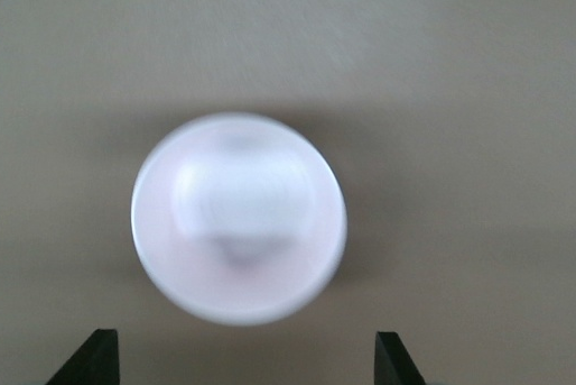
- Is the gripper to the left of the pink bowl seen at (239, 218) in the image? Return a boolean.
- False
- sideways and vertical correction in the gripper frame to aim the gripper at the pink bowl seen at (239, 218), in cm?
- Left: 1.3 cm, up: 2.4 cm
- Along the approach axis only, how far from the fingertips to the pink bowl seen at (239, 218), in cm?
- 11.9 cm
